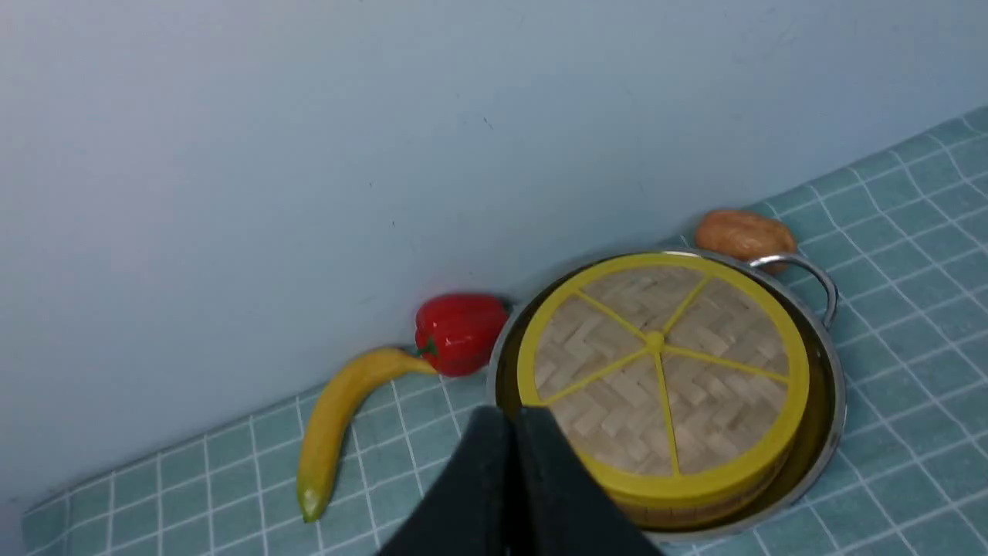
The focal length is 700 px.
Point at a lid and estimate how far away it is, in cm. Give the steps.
Pixel: (664, 365)
Edge pixels: (575, 275), (764, 470)
Size in the image = √((764 - 575)² + (470 - 275)²) = 272 px
Actual size ≈ 21.6 cm
Distance from the camera = focal length × actual size / size in the image = 700 × 21.6 / 272 = 55.6 cm
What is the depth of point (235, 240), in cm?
51.0
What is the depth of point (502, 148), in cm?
54.2
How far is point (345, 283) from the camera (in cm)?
58.8
